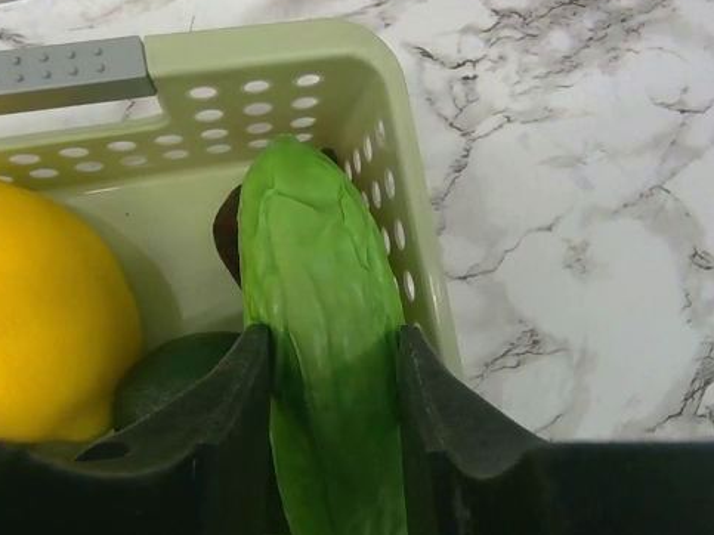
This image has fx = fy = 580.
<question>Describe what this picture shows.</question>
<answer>A dark gripper is at a long bright green item over a pale green basket, which also holds a rounded yellow item and some dark items, on a marble-patterned surface.</answer>
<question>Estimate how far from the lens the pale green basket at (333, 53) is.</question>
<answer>Approximately 15.2 centimeters.</answer>
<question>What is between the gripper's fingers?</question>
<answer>A long bright green item, like a cucumber</answer>
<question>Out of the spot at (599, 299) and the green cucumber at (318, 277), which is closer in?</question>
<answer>The green cucumber at (318, 277).</answer>
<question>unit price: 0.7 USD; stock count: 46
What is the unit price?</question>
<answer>0.7 USD</answer>
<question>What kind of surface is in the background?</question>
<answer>A white surface with grey marble veining</answer>
